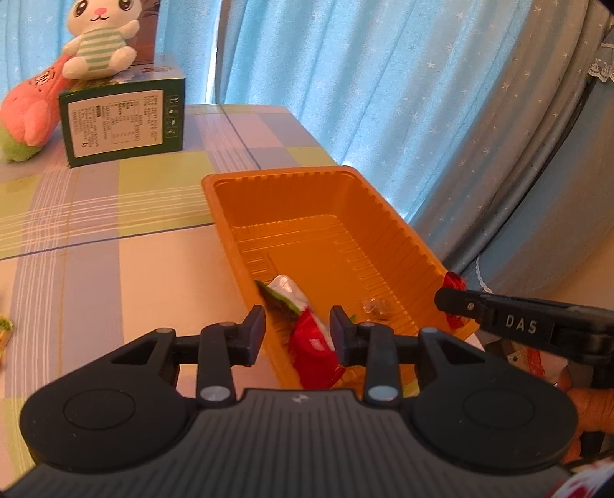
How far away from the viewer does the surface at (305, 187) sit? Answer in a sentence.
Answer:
From the lens, the surface at (305, 187) is about 36.1 centimeters away.
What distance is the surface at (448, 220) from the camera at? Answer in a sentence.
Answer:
The estimated depth of the surface at (448, 220) from the camera is 112.9 centimeters.
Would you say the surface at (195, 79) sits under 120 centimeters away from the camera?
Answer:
Yes.
